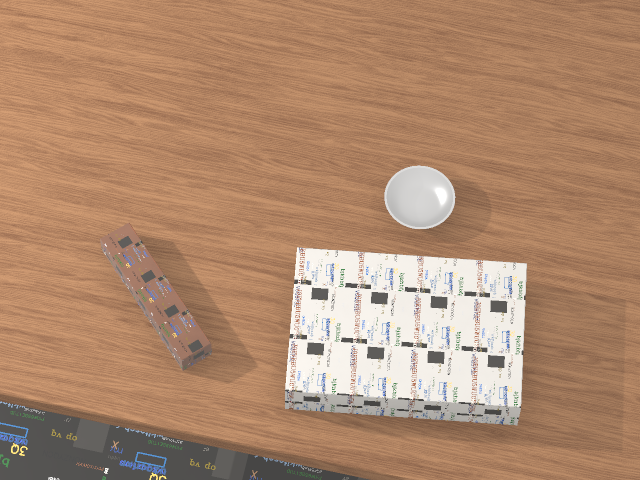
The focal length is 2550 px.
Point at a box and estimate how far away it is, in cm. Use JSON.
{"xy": [407, 336], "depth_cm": 326.5}
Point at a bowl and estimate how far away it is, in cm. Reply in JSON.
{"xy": [419, 197], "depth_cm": 341.5}
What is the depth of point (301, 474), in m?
4.165
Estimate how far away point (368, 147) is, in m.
3.452
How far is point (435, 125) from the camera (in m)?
3.467
